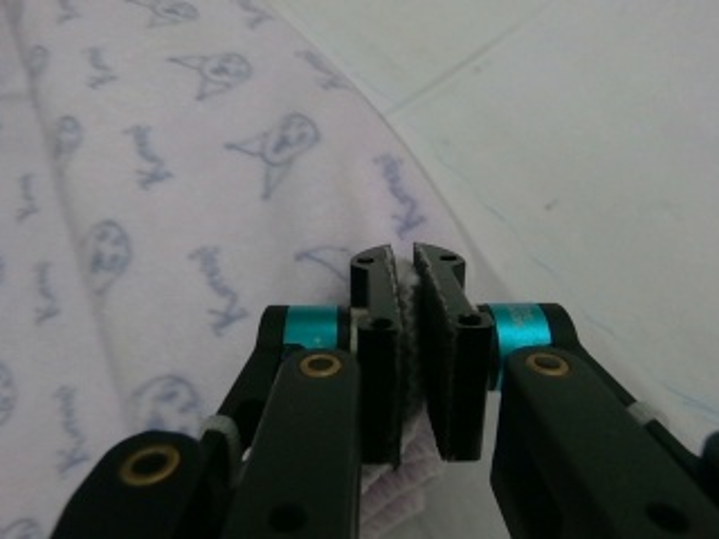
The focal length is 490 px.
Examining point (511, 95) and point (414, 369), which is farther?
point (511, 95)

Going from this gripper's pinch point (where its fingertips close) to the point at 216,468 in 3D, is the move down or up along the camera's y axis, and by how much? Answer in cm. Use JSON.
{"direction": "down", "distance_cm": 1.8}

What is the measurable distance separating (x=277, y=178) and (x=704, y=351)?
12.0 centimetres

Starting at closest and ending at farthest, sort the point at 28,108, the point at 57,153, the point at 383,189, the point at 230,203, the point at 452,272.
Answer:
the point at 452,272
the point at 383,189
the point at 230,203
the point at 57,153
the point at 28,108

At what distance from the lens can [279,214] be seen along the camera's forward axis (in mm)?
142

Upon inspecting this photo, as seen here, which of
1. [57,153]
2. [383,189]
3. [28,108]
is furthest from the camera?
[28,108]

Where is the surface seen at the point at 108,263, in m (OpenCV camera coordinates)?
(-0.080, -0.002, 0.154)

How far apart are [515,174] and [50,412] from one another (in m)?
0.159

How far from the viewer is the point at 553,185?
0.133 metres

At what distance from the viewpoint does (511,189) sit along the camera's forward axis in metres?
0.136

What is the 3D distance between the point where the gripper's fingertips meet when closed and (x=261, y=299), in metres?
0.034

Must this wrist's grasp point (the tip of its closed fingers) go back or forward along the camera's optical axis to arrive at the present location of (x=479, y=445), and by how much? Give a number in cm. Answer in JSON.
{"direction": "back", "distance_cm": 3.1}

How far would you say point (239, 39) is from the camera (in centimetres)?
19.8

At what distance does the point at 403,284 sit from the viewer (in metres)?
0.106

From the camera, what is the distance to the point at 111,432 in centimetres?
14.0

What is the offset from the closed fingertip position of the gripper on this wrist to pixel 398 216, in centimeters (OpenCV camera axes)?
(0.3, -2.0, 1.3)

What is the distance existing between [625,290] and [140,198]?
5.92 inches

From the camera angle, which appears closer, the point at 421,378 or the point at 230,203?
the point at 421,378

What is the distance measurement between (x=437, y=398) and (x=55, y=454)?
12.5cm

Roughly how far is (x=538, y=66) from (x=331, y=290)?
0.098 metres

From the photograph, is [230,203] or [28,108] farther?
[28,108]

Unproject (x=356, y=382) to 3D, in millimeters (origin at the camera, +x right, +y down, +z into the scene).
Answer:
(0, 15, 67)

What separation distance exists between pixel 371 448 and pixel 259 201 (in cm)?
9.2

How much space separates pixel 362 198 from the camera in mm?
133

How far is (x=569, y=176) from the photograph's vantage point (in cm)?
13.3

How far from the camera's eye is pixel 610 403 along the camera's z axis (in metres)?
0.061

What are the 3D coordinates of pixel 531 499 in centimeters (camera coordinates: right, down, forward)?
(2.2, 3.0, 6.4)
